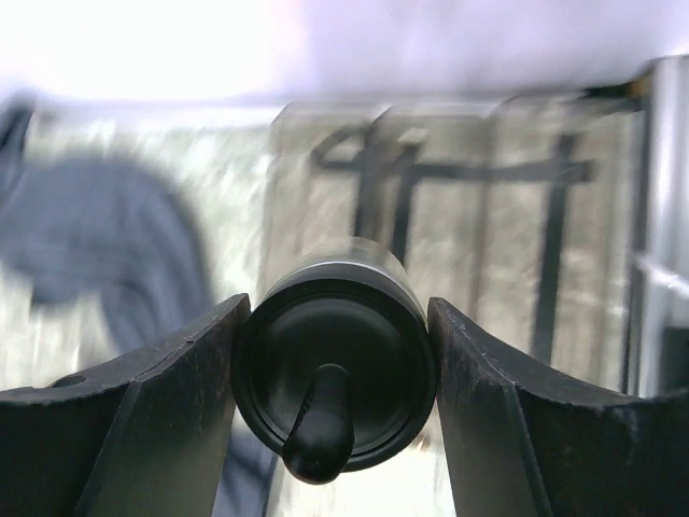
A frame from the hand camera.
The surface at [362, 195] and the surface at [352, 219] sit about 2.2 cm from each other.
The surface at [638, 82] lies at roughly 33.1 cm from the camera.
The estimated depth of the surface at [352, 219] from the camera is 36.6 cm.
